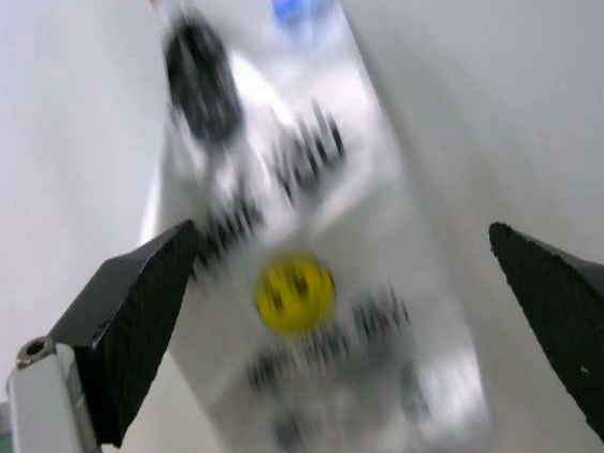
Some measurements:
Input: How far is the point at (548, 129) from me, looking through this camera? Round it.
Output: 30 centimeters
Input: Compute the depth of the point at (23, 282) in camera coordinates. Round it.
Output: 62 centimeters
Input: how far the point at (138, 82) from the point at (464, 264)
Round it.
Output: 42 centimeters
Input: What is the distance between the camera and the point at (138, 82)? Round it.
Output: 44 centimeters
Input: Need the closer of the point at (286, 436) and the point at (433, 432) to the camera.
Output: the point at (433, 432)
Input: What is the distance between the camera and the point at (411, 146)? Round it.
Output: 34 centimeters
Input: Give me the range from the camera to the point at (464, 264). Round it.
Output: 34 centimeters
